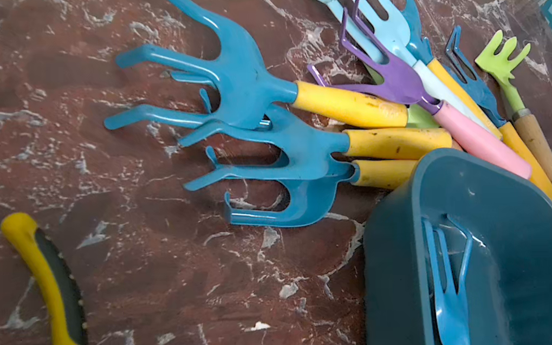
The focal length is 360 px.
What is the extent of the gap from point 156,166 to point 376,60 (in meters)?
0.211

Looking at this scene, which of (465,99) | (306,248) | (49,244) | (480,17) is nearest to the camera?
(49,244)

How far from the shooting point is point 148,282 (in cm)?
18.4

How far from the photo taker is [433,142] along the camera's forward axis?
0.286 m

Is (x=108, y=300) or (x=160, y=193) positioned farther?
(x=160, y=193)

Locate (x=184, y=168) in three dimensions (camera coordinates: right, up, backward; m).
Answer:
(-0.052, 0.001, -0.219)

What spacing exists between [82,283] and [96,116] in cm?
8.5

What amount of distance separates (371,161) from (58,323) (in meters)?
0.205

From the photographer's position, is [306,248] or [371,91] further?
[371,91]

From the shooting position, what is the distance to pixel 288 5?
31.9 cm

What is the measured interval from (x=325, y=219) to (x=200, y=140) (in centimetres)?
9.6

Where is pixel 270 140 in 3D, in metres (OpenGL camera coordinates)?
(-0.003, 0.018, -0.234)

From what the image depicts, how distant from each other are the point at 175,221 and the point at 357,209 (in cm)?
13.0

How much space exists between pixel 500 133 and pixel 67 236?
385 millimetres

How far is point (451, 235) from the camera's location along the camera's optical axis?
0.893 ft

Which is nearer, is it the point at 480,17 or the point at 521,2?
the point at 480,17

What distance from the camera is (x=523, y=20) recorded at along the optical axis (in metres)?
0.558

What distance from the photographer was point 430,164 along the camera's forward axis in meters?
0.213

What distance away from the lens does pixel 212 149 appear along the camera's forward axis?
212 millimetres

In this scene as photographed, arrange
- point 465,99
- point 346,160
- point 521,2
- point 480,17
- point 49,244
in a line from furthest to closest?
point 521,2
point 480,17
point 465,99
point 346,160
point 49,244

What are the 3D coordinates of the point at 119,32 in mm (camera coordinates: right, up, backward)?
(-94, 79, -237)

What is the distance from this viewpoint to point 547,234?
0.263 m

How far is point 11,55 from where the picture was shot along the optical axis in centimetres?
20.3
